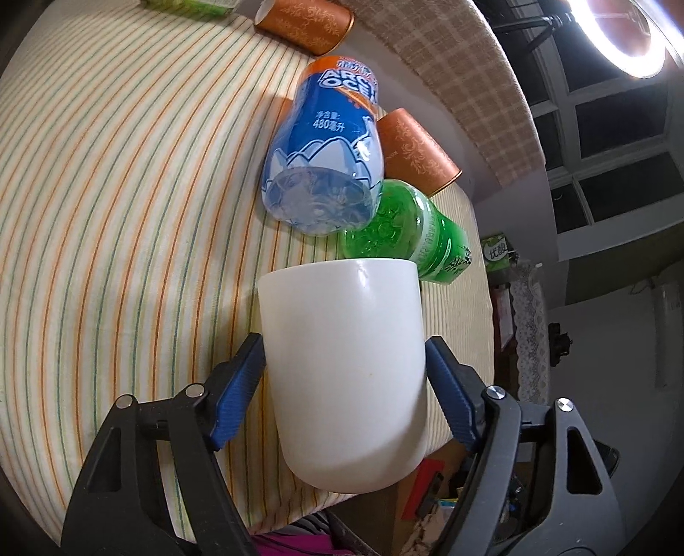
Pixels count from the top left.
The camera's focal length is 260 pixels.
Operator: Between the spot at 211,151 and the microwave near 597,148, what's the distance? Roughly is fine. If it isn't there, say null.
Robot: null
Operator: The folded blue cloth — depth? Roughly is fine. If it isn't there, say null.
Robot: null
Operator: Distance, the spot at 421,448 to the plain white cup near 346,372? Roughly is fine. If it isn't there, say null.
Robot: 5 cm
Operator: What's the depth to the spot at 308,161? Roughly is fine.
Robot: 11 cm
